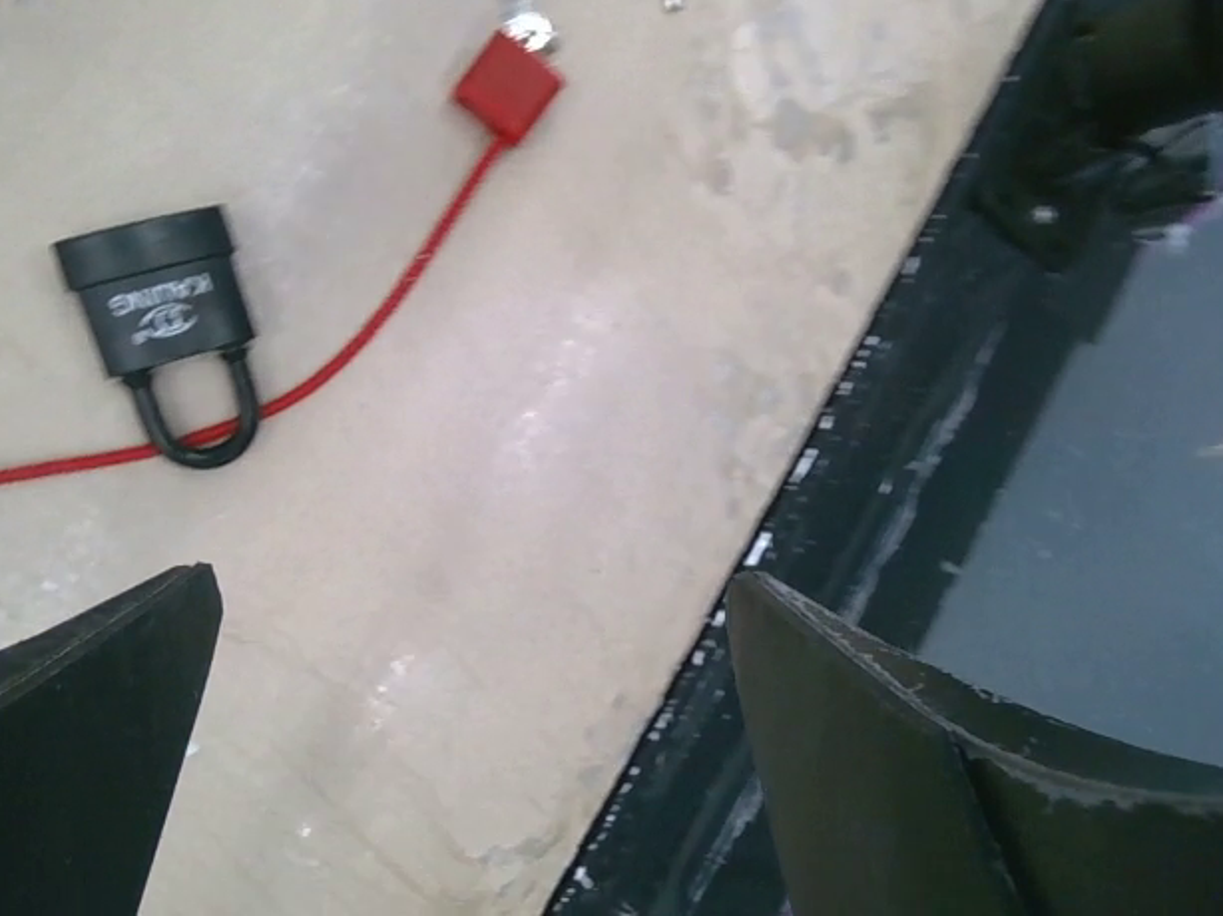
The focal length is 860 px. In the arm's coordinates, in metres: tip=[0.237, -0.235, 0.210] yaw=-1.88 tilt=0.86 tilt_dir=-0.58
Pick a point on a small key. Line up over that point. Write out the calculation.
Small key: pixel (528, 28)
Where the gripper would land: (341, 494)
Error right in the image ≈ 0.074 m
Error up in the image ≈ 0.187 m
Image right, in the arm's axes = (cos(yaw), sin(yaw)) = (cos(-1.88), sin(-1.88)) = (-0.304, -0.953)
Image up, in the arm's axes = (-sin(yaw), cos(yaw)) = (0.953, -0.304)
Move = error right × image right + error up × image up = 0.074 × (-0.304, -0.953) + 0.187 × (0.953, -0.304) = (0.156, -0.127) m
Target = tip + move = (0.237, -0.235) + (0.156, -0.127) = (0.393, -0.362) m
Length of the move = √(0.156² + (-0.127)²) = 0.201 m
Lined up before the move (within 0.02 m)? 0.201 ≥ 0.02, so no
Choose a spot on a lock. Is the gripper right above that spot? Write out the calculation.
Lock: pixel (146, 269)
Where the gripper would land: (341, 494)
Error right in the image ≈ -0.067 m
Error up in the image ≈ 0.078 m
Image right, in the arm's axes = (cos(yaw), sin(yaw)) = (cos(-1.88), sin(-1.88)) = (-0.304, -0.953)
Image up, in the arm's axes = (-sin(yaw), cos(yaw)) = (0.953, -0.304)
Move = error right × image right + error up × image up = -0.067 × (-0.304, -0.953) + 0.078 × (0.953, -0.304) = (0.095, 0.040) m
Target = tip + move = (0.237, -0.235) + (0.095, 0.040) = (0.332, -0.195) m
Length of the move = √(0.095² + 0.040²) = 0.103 m
Lined up (within 0.02 m)? 0.103 ≥ 0.02, so no
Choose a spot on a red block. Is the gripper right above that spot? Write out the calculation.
Red block: pixel (510, 84)
Where the gripper would land: (341, 494)
Error right in the image ≈ 0.062 m
Error up in the image ≈ 0.158 m
Image right, in the arm's axes = (cos(yaw), sin(yaw)) = (cos(-1.88), sin(-1.88)) = (-0.304, -0.953)
Image up, in the arm's axes = (-sin(yaw), cos(yaw)) = (0.953, -0.304)
Move = error right × image right + error up × image up = 0.062 × (-0.304, -0.953) + 0.158 × (0.953, -0.304) = (0.132, -0.107) m
Target = tip + move = (0.237, -0.235) + (0.132, -0.107) = (0.369, -0.342) m
Length of the move = √(0.132² + (-0.107)²) = 0.170 m
Lined up (within 0.02 m)? 0.170 ≥ 0.02, so no
